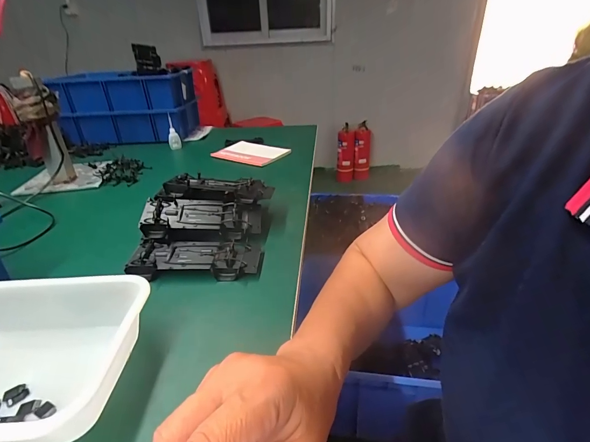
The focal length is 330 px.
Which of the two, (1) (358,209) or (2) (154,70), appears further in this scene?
(1) (358,209)

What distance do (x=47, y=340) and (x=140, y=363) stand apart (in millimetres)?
138

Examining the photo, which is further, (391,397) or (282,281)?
(391,397)

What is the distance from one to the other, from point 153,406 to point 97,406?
50 mm

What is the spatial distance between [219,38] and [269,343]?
248.8cm

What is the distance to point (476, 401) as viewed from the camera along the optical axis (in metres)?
0.25

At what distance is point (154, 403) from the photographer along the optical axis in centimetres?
32.6

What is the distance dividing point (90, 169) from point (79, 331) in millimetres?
642

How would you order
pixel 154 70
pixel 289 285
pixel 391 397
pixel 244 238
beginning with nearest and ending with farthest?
1. pixel 289 285
2. pixel 244 238
3. pixel 391 397
4. pixel 154 70

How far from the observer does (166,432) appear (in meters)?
0.15

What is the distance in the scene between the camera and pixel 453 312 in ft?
0.95

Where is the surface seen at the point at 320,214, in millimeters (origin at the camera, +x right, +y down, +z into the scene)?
(120, -32, 1584)

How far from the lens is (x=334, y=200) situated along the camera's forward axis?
1.67 metres

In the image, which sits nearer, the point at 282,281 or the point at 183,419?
the point at 183,419

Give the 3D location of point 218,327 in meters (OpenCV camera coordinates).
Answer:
(-0.094, 0.132, 0.409)

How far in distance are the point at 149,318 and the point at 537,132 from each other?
0.44m

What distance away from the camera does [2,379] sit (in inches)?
13.74

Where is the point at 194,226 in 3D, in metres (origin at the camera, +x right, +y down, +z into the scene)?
(-0.165, 0.009, 0.545)

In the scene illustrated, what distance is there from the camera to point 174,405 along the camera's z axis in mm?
327

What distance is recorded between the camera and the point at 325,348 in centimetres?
23.4

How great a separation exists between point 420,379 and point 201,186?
0.68m

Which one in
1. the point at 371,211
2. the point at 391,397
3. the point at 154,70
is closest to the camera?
the point at 391,397

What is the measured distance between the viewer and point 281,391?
0.16 meters
